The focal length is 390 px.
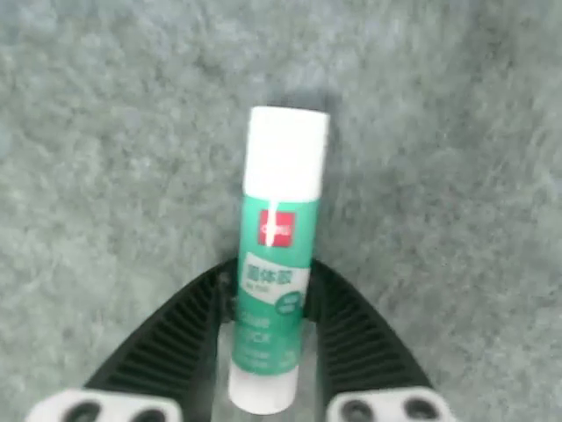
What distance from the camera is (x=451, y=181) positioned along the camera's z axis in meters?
0.122

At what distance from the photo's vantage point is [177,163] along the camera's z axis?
0.359ft

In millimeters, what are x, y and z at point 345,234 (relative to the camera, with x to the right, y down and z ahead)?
(17, 7, 120)

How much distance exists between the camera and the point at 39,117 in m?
0.102

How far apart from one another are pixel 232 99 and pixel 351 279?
65 mm

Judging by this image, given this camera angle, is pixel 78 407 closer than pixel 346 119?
Yes

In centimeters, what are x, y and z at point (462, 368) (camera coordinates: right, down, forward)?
(6.0, 5.5, 13.9)

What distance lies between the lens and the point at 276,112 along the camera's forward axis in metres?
0.097

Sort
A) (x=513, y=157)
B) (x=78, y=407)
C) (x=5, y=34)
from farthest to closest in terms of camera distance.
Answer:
(x=513, y=157) > (x=5, y=34) > (x=78, y=407)

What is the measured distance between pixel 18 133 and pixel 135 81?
0.033 m

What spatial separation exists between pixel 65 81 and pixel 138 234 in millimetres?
44

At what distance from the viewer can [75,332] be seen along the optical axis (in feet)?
0.380

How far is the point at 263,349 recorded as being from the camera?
116mm

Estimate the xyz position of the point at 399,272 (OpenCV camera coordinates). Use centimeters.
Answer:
(3.5, 1.9, 12.5)

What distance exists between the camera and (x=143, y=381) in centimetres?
8.3

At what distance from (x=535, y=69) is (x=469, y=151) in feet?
0.100

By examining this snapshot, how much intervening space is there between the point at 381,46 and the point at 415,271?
0.226 feet

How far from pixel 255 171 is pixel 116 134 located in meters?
0.038

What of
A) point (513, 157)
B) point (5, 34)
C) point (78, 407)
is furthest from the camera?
point (513, 157)

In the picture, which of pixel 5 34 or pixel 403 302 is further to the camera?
pixel 403 302

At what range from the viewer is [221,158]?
11.1 centimetres

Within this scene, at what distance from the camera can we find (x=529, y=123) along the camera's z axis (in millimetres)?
121
